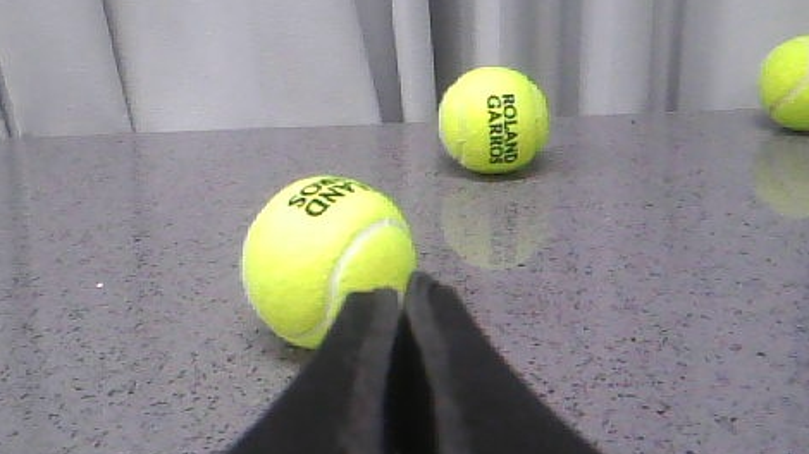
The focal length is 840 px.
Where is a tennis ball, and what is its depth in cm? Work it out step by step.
Location: (331, 238)
Edge pixels: (250, 299), (395, 206)
Span in pixels = sqrt((395 - 250)^2 + (299 - 206)^2) = 172 px
Actual span: about 6.6 cm
Distance = focal length * actual span / span in pixels = 840 * 6.6 / 172 = 32.2 cm
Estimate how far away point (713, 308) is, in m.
0.354
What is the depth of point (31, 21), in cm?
64.0
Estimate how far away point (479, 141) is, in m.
0.506
